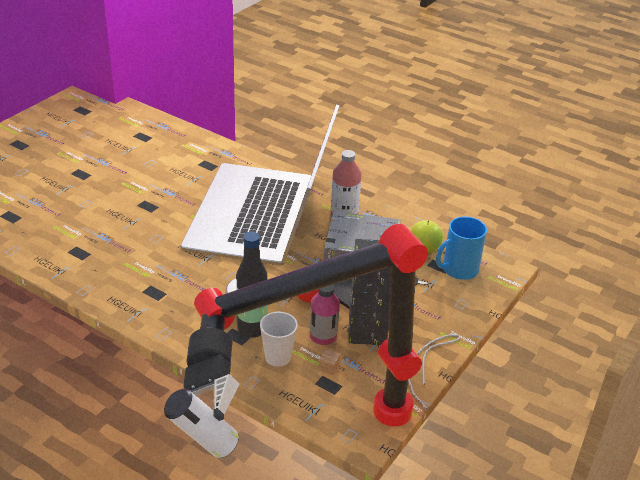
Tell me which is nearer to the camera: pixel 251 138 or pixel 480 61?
pixel 251 138

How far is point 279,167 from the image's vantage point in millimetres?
2298

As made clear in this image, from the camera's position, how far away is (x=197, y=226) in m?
2.075

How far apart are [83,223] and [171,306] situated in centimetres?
35.7

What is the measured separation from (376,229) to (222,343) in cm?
61.1

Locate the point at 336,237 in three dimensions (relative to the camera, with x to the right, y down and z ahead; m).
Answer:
(0.036, -0.005, 2.001)

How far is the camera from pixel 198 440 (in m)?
1.433

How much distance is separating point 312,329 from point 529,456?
115.7cm

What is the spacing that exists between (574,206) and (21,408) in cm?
221.4

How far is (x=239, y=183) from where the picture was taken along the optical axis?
2215mm

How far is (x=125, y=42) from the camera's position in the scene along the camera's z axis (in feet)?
8.047

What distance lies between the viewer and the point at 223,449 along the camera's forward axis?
145.2 cm

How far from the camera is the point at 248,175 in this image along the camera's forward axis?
7.361 feet

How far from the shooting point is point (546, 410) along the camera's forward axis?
2806 millimetres

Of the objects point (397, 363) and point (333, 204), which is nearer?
point (397, 363)

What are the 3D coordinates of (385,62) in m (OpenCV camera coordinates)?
(0.327, -0.885, 4.578)

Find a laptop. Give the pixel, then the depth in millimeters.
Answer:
[251, 209], 2132 millimeters

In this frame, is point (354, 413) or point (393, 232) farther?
point (354, 413)

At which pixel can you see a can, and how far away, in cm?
(201,423), 141.1 cm
